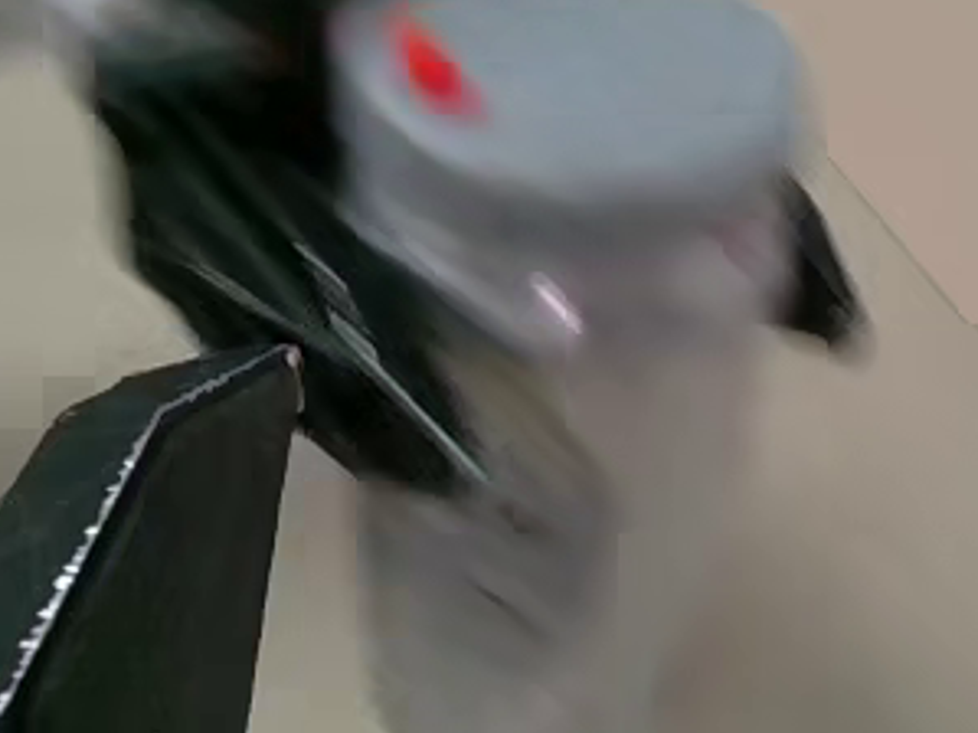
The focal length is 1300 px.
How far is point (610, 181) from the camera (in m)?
0.13
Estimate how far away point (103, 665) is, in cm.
6.5
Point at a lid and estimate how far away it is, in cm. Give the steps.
Location: (521, 93)
Opposite edges: (338, 94), (799, 94)
Size in the image = 799 - 338 = 461 px
Actual size ≈ 5.1 cm
Depth = focal length · actual size / size in the image = 1300 · 5.1 / 461 = 14.4 cm
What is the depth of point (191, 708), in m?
0.08
